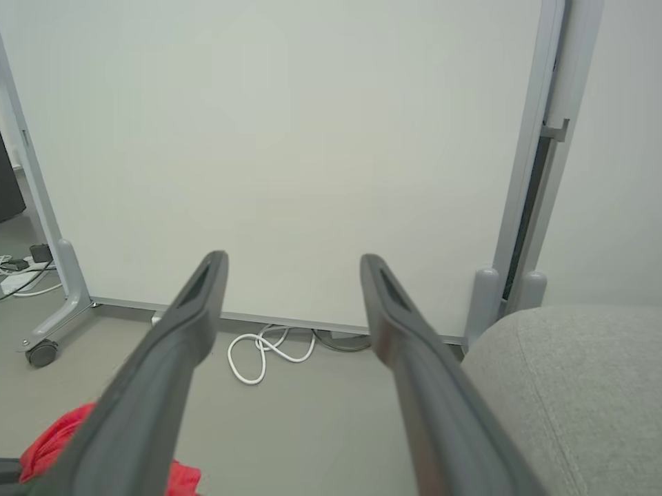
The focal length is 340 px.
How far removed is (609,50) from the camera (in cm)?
48.0

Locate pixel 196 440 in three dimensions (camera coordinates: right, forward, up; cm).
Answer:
(-24.0, 57.5, -34.3)

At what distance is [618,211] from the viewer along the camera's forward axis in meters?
0.570

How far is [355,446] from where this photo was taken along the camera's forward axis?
1.909 feet

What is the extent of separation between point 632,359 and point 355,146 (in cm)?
44.8

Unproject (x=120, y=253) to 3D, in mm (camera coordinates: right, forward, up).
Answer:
(-504, 758, -13)

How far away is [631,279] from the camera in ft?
2.018

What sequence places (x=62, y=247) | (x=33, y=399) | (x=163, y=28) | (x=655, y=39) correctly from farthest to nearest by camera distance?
1. (x=62, y=247)
2. (x=33, y=399)
3. (x=163, y=28)
4. (x=655, y=39)

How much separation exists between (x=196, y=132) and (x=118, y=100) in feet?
0.560

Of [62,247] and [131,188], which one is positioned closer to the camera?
[131,188]

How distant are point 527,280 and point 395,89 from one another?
410 mm

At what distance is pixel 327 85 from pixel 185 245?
0.446 meters

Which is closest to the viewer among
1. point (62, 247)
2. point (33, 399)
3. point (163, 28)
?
point (163, 28)

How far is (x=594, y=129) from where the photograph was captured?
525mm

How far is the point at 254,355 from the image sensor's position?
2.508ft

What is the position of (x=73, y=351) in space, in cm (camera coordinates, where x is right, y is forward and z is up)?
(-62.9, 75.6, -25.5)

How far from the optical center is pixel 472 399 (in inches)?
2.60

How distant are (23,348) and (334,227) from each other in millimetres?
739

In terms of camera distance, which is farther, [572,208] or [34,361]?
[34,361]

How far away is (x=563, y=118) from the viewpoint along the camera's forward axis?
1.727 feet

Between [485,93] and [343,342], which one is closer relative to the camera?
[485,93]

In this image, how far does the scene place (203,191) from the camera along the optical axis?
0.658 m

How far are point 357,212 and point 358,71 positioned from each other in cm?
23.5
